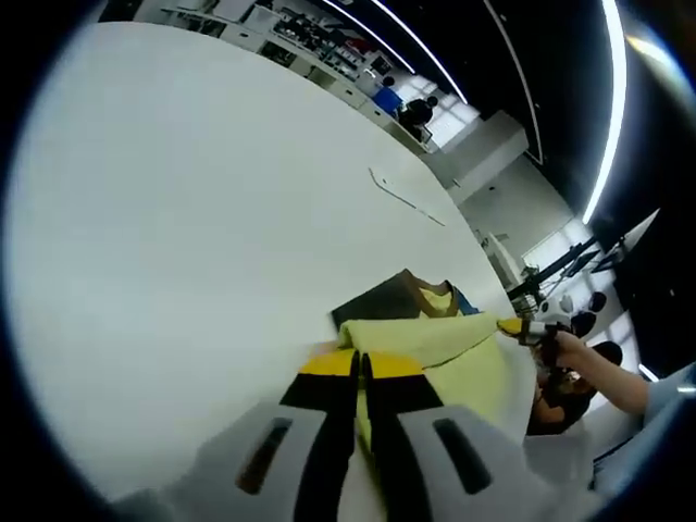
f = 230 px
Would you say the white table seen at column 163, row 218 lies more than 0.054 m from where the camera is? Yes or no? Yes
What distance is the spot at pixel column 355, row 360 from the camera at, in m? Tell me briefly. 0.10 m.
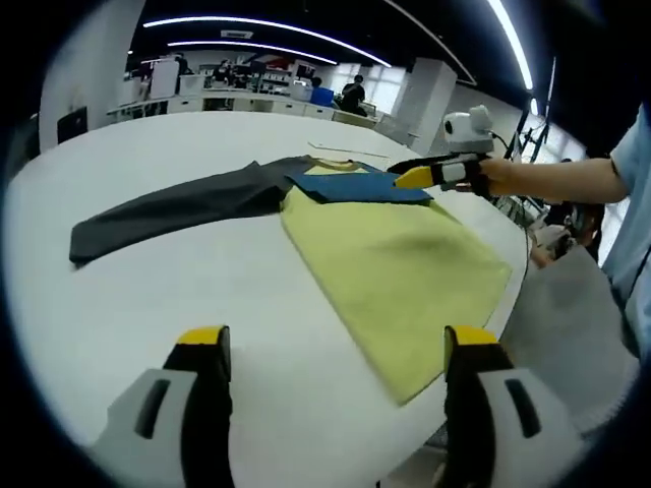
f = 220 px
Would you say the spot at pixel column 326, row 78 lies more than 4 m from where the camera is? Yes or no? Yes
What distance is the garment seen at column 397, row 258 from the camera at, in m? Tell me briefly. 0.25 m.
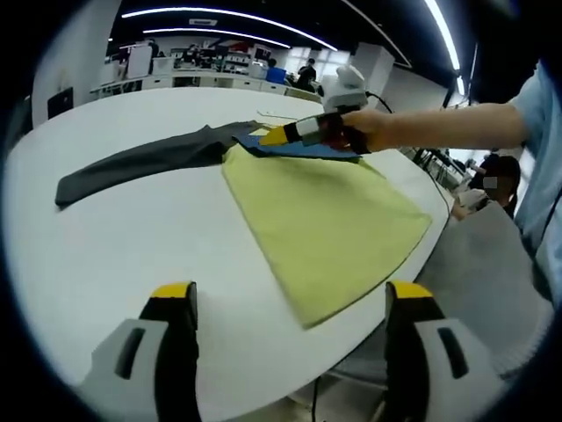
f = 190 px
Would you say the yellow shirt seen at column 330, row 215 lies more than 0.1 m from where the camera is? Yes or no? Yes
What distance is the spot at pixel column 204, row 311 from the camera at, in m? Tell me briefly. 0.11 m.
